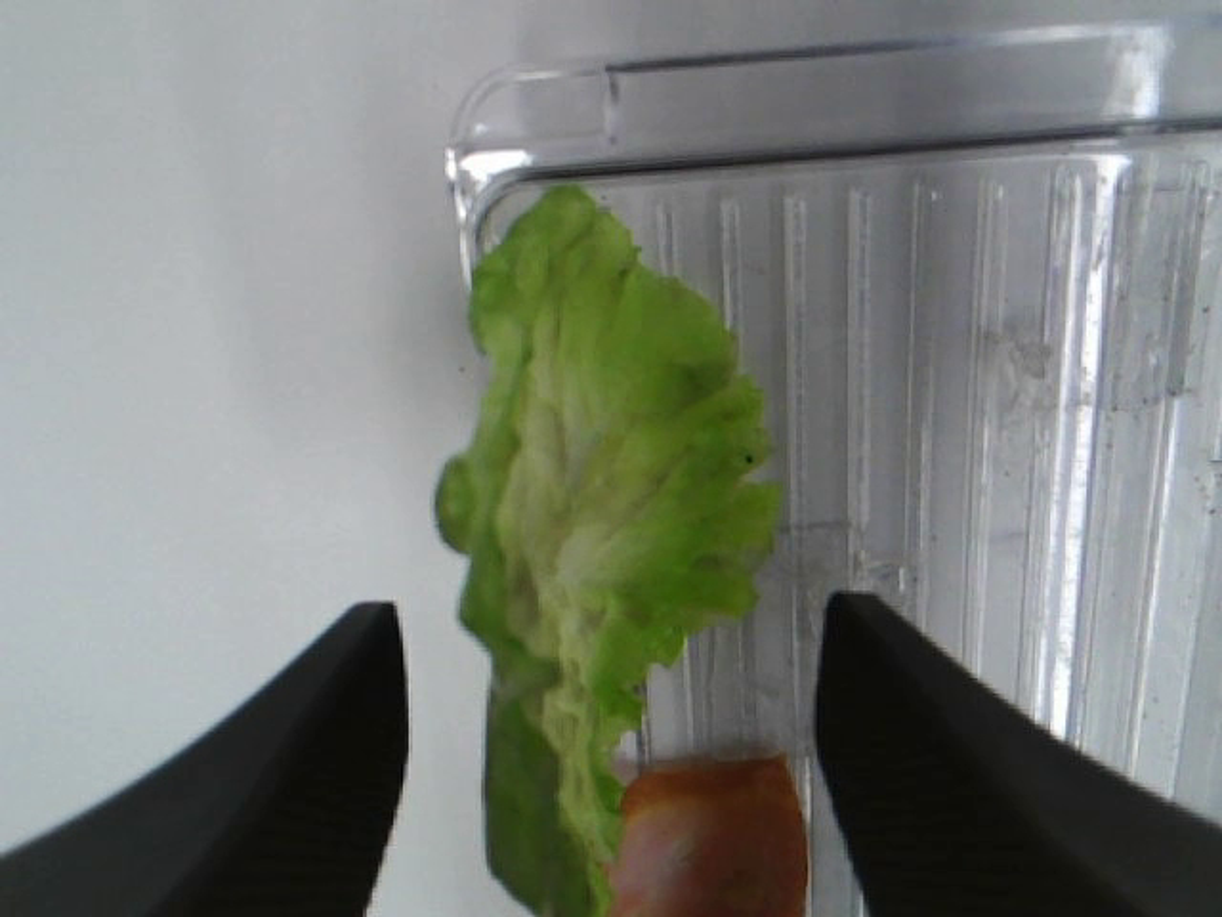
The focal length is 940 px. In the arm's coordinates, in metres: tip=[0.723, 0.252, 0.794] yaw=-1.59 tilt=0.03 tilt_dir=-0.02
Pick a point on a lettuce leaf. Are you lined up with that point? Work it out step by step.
Lettuce leaf: pixel (604, 514)
Spot straight below the gripper: (606, 664)
Error right in the image ≈ 0.000 m
Error up in the image ≈ 0.003 m
Image right, in the arm's axes = (cos(yaw), sin(yaw)) = (cos(-1.59), sin(-1.59)) = (-0.019, -1.000)
Image up, in the arm's axes = (-sin(yaw), cos(yaw)) = (1.000, -0.019)
Move = error right × image right + error up × image up = 0.000 × (-0.019, -1.000) + 0.003 × (1.000, -0.019) = (0.003, 0.000) m
Goal = tip + move = (0.723, 0.252) + (0.003, 0.000) = (0.726, 0.252) m
Distance to move = √(0.003² + 0.000²) = 0.003 m
Lined up (within 0.02 m)? 0.003 < 0.02, so yes
